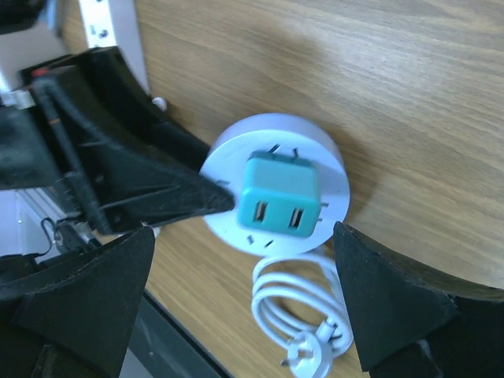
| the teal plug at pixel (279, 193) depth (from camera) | 15.4 centimeters. |
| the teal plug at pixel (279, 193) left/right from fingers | Right by 1.8 centimeters. |
